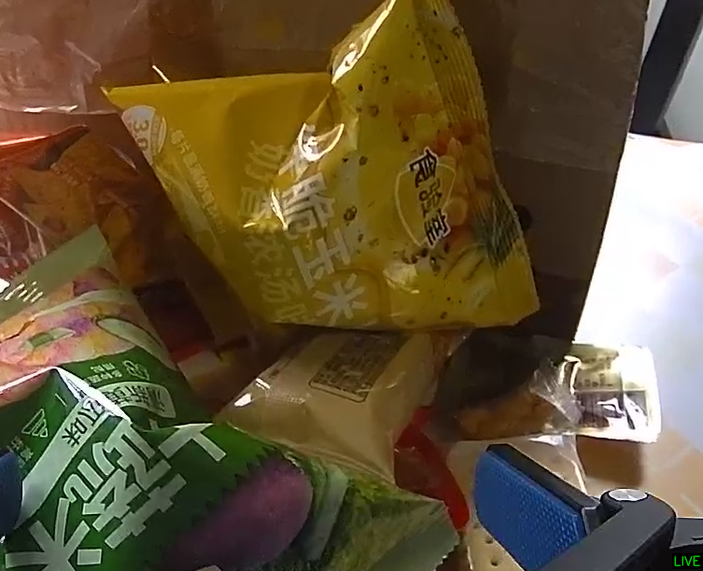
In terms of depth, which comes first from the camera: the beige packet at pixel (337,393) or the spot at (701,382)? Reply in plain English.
Of the two, the beige packet at pixel (337,393) and the spot at (701,382), the one nearest the camera is the beige packet at pixel (337,393).

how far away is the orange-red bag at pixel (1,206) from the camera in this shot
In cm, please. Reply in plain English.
The distance between the lens and the orange-red bag at pixel (1,206) is 22.6 cm.

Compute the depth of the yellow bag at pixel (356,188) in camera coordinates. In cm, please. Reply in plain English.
The yellow bag at pixel (356,188) has a depth from the camera of 19.5 cm.

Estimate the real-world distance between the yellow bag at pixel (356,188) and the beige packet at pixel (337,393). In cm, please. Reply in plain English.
As the crow flies, the yellow bag at pixel (356,188) to the beige packet at pixel (337,393) is 5.9 cm.

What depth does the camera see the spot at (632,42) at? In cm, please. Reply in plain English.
The depth at the spot at (632,42) is 22.1 cm.

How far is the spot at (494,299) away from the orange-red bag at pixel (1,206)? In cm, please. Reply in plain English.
The direct distance between the spot at (494,299) and the orange-red bag at pixel (1,206) works out to 17.8 cm.

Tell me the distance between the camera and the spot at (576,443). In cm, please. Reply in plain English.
The image puts the spot at (576,443) at a depth of 25.1 cm.

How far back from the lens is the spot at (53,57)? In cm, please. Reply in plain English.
The z-distance from the camera to the spot at (53,57) is 27.4 cm.

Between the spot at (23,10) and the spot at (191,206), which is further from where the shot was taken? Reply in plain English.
Looking at the spot at (191,206) and the spot at (23,10), the one further back is the spot at (23,10).

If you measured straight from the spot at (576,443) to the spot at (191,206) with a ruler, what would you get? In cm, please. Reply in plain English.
The Euclidean distance from the spot at (576,443) to the spot at (191,206) measures 16.4 cm.

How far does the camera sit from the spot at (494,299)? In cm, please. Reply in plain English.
From the viewpoint of this photo, the spot at (494,299) is 24.3 cm away.

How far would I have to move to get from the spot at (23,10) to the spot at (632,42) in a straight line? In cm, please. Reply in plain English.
The real-world distance between the spot at (23,10) and the spot at (632,42) is approximately 24.8 cm.

